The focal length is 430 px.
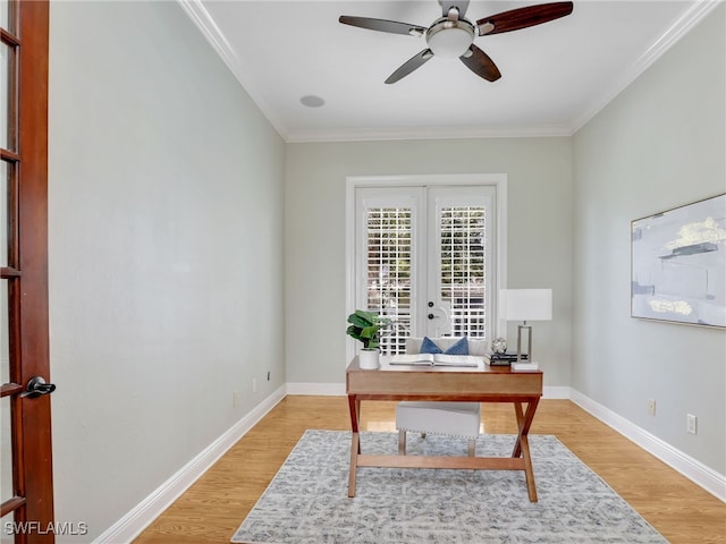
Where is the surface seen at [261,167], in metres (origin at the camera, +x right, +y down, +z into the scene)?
(-0.97, -1.00, 4.12)

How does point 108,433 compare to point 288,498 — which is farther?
point 288,498

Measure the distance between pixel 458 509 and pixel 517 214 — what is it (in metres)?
3.34

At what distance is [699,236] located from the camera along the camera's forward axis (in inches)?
106

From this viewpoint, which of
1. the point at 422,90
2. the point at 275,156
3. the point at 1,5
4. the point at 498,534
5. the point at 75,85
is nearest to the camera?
the point at 1,5

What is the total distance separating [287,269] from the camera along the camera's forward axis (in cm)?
499

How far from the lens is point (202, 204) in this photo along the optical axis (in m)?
2.87

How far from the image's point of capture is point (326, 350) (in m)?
4.95

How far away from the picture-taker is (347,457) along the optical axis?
3053 millimetres

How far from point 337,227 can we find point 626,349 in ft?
10.0

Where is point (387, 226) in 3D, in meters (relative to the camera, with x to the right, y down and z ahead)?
(0.28, -0.53, 4.99)

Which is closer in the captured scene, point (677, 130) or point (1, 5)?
point (1, 5)

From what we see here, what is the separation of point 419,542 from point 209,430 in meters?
1.60

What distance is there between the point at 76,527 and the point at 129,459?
1.23ft

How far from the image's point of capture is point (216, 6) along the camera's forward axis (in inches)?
106

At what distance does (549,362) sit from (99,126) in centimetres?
458

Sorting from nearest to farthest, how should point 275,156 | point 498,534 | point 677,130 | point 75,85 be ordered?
point 75,85 → point 498,534 → point 677,130 → point 275,156

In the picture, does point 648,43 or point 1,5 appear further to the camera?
point 648,43

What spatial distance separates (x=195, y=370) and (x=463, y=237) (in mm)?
3231

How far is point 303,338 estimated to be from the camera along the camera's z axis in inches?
196

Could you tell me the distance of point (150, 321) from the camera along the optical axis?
2252 millimetres

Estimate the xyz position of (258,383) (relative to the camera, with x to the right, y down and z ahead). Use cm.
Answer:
(-96, 102, 396)

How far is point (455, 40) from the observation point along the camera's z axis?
2.45 metres
